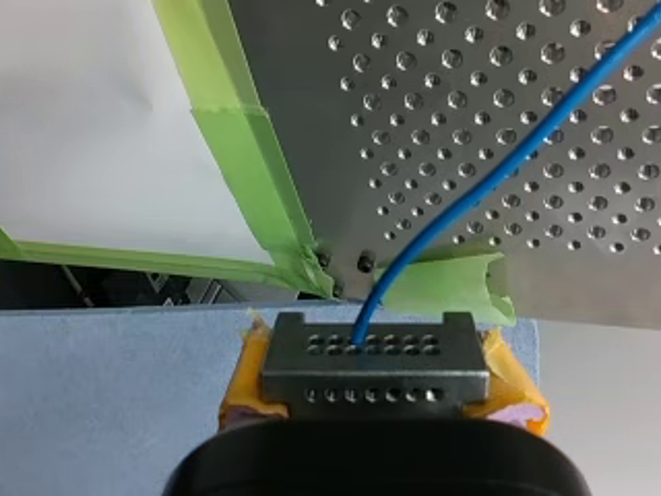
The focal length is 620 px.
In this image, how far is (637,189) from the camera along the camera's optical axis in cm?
28.0

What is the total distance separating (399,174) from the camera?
1.049ft

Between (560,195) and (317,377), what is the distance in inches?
8.87

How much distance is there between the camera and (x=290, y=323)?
0.123 m

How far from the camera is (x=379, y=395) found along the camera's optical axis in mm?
109

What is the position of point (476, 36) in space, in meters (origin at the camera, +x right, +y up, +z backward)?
(0.059, 0.085, -0.251)

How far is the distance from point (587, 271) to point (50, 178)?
0.346 metres

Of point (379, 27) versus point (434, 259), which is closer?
point (379, 27)

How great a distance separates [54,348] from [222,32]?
317 millimetres

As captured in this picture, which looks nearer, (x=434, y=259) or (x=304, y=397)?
(x=304, y=397)

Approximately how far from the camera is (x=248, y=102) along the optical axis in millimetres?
316

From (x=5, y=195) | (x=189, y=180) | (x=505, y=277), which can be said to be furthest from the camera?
(x=5, y=195)

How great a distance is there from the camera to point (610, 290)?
1.095ft

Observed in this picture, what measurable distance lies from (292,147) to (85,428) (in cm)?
36.1

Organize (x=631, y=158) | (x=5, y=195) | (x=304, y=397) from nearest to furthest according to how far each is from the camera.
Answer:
1. (x=304, y=397)
2. (x=631, y=158)
3. (x=5, y=195)

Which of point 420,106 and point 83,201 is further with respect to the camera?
point 83,201

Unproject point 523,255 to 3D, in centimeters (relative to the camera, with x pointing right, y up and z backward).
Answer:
(10.6, -0.4, -33.5)

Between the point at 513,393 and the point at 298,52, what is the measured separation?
8.41 inches

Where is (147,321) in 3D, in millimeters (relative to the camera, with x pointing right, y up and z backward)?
(-133, -54, -461)

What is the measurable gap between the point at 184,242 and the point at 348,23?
222 mm

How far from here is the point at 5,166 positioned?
44.3 centimetres

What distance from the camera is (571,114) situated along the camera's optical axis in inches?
10.40

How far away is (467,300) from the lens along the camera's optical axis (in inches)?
14.26
